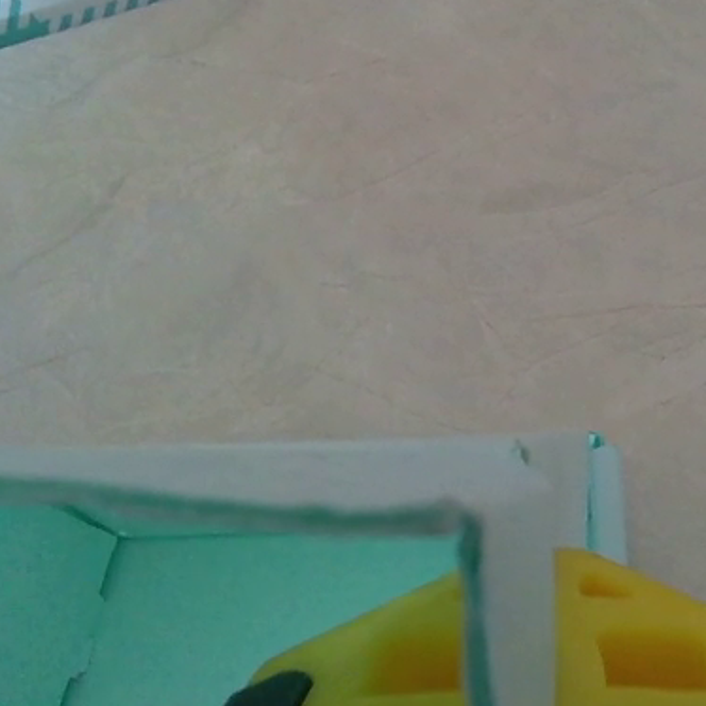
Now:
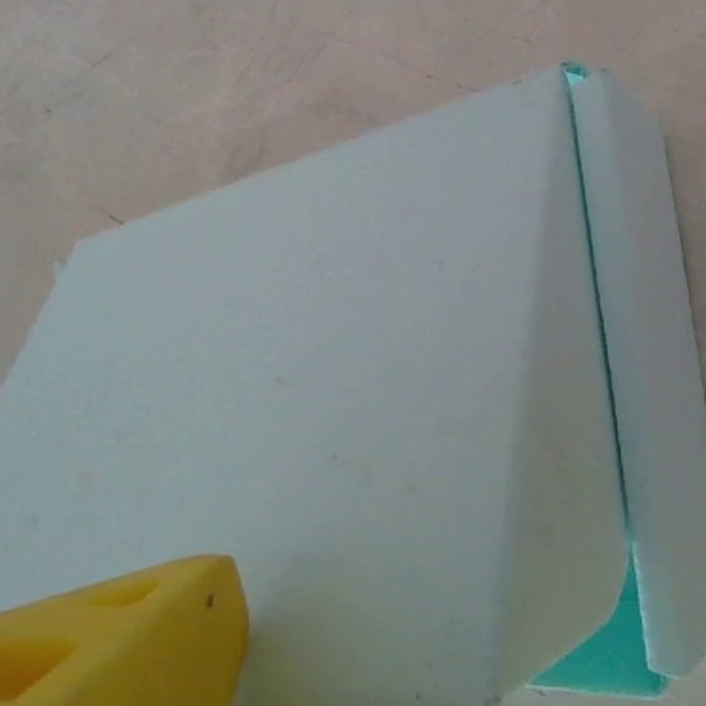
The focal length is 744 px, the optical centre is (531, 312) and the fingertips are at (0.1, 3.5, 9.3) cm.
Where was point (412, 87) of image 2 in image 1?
[395, 421]
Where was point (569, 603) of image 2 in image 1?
out of view
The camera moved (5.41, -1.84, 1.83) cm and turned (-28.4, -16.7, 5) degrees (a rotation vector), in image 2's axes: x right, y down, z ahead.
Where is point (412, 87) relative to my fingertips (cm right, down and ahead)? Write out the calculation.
Same point in image 1: (395, 421)
Lens distortion: small
Without the rotation = (395, 421) rotated by (28.4, 16.7, -5) degrees = (610, 41)
Disparity in x = 610 − 412 = 198 px
Pixels from centre = 610 − 531 = 79 px
Depth = (focal length × move right − pixels from centre × move ahead) / disparity = (744 × 5.41 − 79 × 1.83) / 198 = (4025.04 − 144.57) / 198 = 3880.47 / 198 = 19.6 cm
Right of the camera = (x − centre x) × depth / focal length = (412 − 531) × 19.6 / 744 = -3.1 cm
Down from the camera = (y − centre y) × depth / focal length = (87 − 312) × 19.6 / 744 = -5.9 cm
From the fingertips = (right, down, depth) − fingertips = (-3.1, -5.9, 19.6) − (0.1, 3.5, 9.3) = (-3.2, -9.4, 10.3) cm
Would the fingertips close on that exact spot? no
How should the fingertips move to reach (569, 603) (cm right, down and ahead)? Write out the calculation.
Same point in image 1: out of view, so can't triangulate
Estimated depth ≈ 9.8 cm
Right of the camera = (x − centre x) × depth / focal length = (569 − 531) × 9.8 / 744 = 0.5 cm
Down from the camera = (y − centre y) × depth / focal length = (603 − 312) × 9.8 / 744 = 3.8 cm
From the fingertips = (right, down, depth) − fingertips = (0.5, 3.8, 9.8) − (0.1, 3.5, 9.3) = (0.4, 0.3, 0.5) cm
Would the fingertips close on that exact spot? yes
